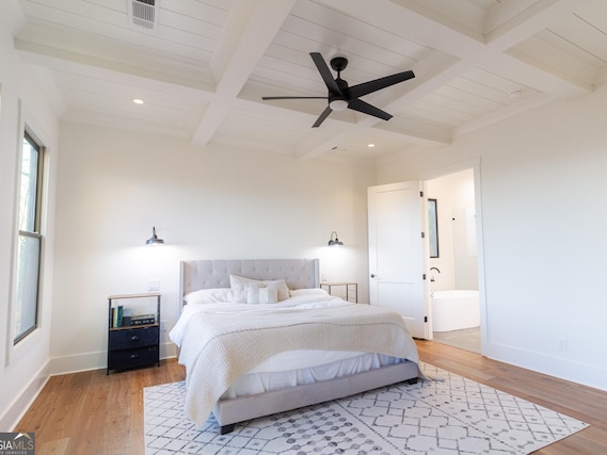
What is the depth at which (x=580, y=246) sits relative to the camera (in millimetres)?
3194

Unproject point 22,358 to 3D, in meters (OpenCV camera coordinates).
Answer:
(-2.37, 1.11, 2.76)

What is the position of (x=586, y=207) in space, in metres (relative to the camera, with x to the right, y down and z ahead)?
(2.81, -0.20, 3.17)

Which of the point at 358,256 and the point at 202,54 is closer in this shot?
the point at 202,54

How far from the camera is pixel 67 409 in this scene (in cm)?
275

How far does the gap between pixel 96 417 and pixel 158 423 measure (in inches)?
21.7

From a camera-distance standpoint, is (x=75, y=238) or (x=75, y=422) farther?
(x=75, y=238)

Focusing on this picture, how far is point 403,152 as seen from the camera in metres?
5.35

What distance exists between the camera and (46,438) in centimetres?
231

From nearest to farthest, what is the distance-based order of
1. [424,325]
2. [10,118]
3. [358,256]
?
[10,118], [424,325], [358,256]

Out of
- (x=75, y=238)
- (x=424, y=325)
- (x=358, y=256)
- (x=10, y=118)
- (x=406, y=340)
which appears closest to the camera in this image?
(x=10, y=118)

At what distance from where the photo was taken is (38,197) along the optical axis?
3.38 m

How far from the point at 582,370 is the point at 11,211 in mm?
5201

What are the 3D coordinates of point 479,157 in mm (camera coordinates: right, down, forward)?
(2298, -919, 4176)

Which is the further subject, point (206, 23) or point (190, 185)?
point (190, 185)

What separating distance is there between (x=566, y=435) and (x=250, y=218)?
4.01m

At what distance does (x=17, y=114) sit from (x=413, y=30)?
2987 millimetres

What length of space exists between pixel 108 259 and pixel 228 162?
6.60 feet

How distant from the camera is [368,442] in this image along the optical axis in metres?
2.20

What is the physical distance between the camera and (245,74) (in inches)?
107

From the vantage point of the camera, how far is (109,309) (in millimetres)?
3678

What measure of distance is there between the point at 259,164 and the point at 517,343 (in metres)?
4.10

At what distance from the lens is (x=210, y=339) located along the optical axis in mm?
2435
